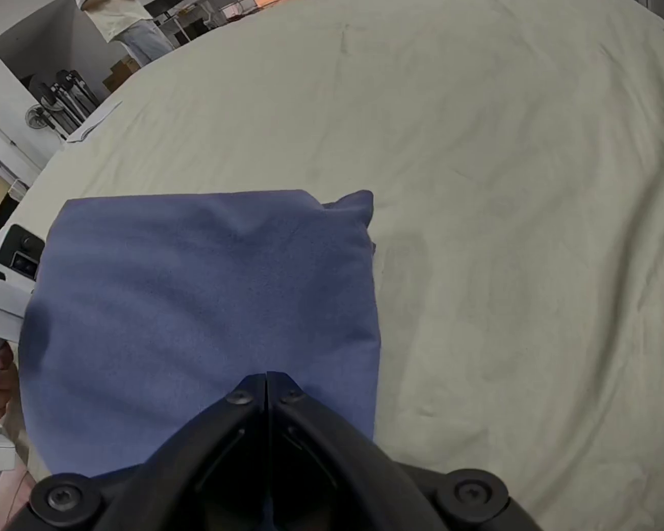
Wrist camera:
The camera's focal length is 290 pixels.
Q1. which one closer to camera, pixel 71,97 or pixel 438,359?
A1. Pixel 438,359.

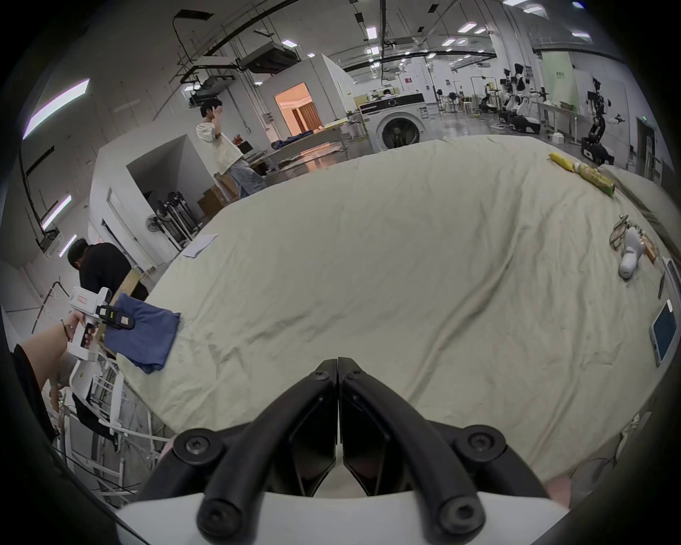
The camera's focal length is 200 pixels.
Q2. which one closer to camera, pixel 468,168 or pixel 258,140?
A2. Pixel 468,168.

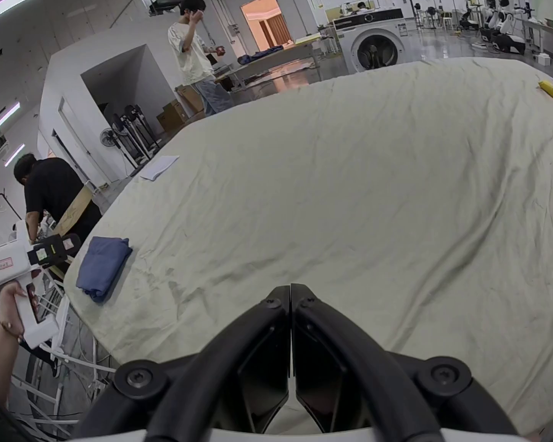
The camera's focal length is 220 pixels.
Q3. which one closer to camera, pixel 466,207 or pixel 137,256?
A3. Pixel 466,207.

